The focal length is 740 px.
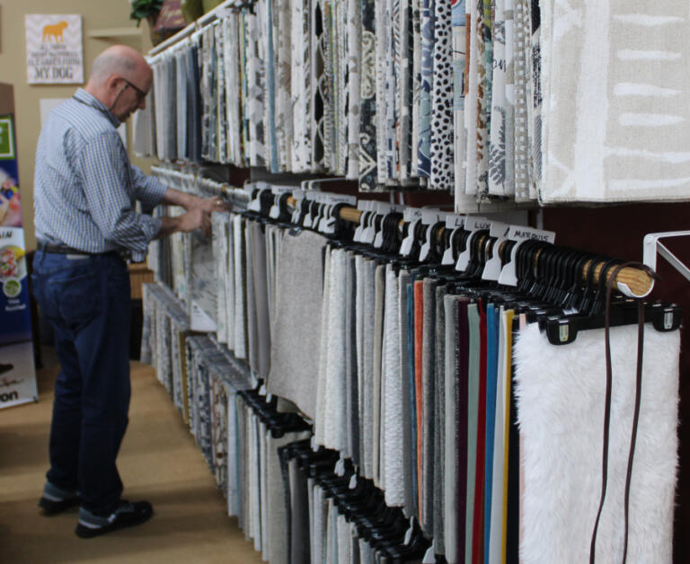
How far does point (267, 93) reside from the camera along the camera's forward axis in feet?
7.88

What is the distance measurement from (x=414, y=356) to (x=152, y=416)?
3350 millimetres

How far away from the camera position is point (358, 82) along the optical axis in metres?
1.70

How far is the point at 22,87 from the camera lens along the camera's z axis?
6.41 meters

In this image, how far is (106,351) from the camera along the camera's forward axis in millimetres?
2986

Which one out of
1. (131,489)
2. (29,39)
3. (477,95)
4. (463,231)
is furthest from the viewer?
(29,39)

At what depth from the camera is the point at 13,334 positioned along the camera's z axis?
4.77m

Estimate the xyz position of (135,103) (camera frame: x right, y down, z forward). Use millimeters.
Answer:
(-902, -767, 3180)

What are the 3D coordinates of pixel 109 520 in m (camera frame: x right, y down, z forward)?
(-1.00, 1.01, 3.12)

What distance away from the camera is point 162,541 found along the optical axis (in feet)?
10.0

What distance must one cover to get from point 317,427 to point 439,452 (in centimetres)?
58

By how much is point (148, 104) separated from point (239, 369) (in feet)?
7.74

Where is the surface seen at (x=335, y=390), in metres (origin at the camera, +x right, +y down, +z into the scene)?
(-0.02, 0.27, 1.87)

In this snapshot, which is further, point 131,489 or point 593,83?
point 131,489

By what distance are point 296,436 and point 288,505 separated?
222mm

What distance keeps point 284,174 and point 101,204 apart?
739 mm

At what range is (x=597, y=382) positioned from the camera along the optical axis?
1.10 m

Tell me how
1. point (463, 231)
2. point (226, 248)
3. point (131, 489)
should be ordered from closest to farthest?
1. point (463, 231)
2. point (226, 248)
3. point (131, 489)

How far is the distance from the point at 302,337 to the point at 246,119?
3.23 feet

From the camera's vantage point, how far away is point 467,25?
1.23 metres

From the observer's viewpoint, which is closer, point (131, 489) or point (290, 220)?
point (290, 220)

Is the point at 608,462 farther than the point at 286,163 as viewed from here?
No

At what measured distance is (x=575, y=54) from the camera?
0.96 m
